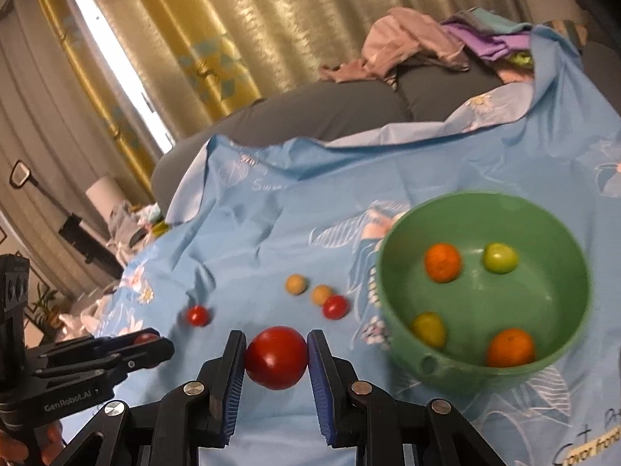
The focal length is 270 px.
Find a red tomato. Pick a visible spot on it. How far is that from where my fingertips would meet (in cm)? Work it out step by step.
Where the fingertips would meet: at (278, 342), depth ≈ 12.9 cm
Red tomato: at (276, 358), depth ≈ 11.0 cm
Forward = object depth - fingertip depth = 11.0 - 12.9 = -1.9 cm
Right of the fingertips ≈ -0.1 cm
Down from the fingertips ≈ 0.2 cm
Total distance = √(forward² + right² + down²) = √((-1.9)² + (-0.1)² + 0.2²) = 1.9 cm
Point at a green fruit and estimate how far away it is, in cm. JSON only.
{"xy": [501, 259], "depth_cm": 20.9}
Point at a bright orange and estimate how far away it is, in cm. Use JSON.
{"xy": [443, 259], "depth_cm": 23.6}
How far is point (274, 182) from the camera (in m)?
0.63
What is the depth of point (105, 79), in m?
0.79
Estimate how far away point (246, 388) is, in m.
0.27
